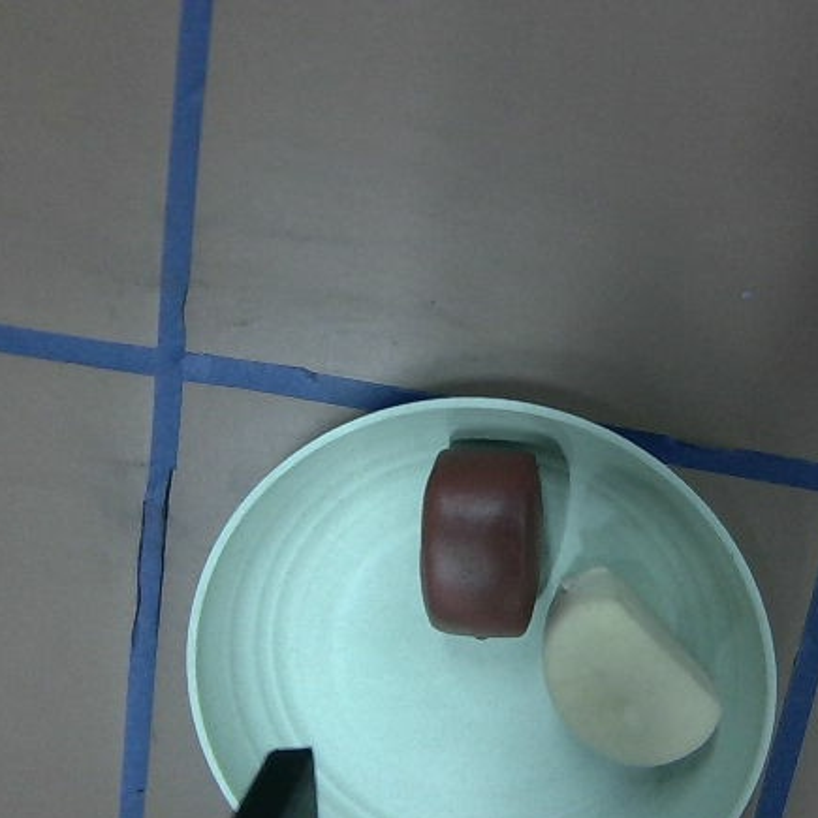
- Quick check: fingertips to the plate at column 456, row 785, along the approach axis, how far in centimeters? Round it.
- 16 cm
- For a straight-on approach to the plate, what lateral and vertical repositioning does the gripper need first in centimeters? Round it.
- 3 cm to the left, then 8 cm down
